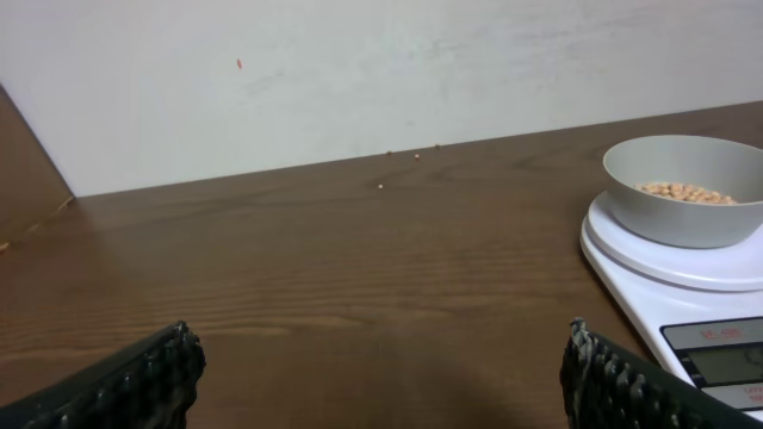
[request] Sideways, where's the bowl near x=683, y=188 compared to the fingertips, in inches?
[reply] 9.9 in right
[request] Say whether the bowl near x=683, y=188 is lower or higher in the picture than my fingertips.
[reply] higher
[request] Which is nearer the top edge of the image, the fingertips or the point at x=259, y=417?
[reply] the fingertips
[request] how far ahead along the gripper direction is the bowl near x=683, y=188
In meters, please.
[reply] 0.230 m
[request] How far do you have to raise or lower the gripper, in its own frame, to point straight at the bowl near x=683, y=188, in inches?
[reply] 2.0 in down
